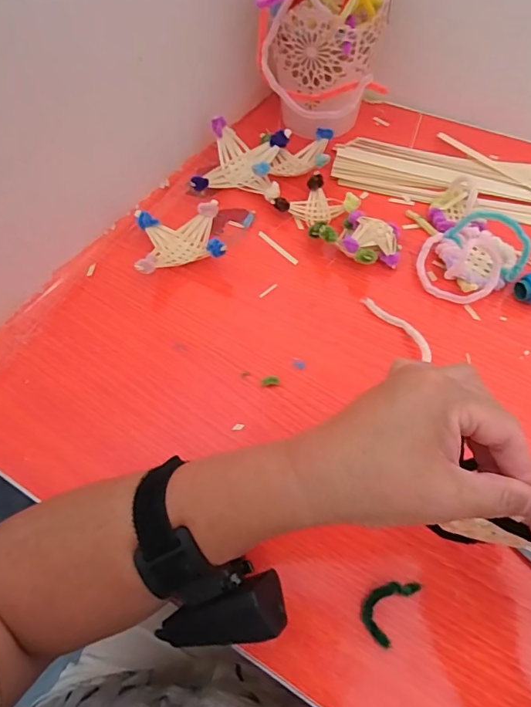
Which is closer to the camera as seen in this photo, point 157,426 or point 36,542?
point 36,542

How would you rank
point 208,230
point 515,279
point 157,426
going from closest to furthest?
point 157,426, point 515,279, point 208,230

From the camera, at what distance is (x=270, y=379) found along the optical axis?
14.64 inches

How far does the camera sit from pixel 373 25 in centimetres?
42.9

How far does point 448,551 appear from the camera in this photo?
11.94 inches

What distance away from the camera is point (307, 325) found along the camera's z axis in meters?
0.40

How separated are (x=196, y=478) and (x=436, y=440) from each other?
0.405ft

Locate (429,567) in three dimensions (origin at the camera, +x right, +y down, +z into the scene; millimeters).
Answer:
(110, 143, 299)

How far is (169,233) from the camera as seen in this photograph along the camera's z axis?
45.0cm

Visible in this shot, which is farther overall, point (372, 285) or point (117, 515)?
point (372, 285)

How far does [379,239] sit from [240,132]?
0.869 ft

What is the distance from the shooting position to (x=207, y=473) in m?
0.24

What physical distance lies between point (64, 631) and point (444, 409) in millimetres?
230

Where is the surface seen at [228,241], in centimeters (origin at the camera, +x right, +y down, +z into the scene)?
(-3.9, -11.8, 45.8)

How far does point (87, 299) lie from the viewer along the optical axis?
427mm

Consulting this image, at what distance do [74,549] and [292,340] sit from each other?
0.23m

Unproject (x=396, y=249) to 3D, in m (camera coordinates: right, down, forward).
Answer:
(0.126, -0.101, 0.425)

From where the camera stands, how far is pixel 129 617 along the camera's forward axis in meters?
0.24

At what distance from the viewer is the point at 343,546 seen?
311mm

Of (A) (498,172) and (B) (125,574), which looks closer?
(B) (125,574)

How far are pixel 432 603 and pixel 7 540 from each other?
0.26m

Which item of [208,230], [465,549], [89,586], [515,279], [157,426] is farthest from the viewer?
[208,230]

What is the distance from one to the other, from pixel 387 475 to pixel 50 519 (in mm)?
189
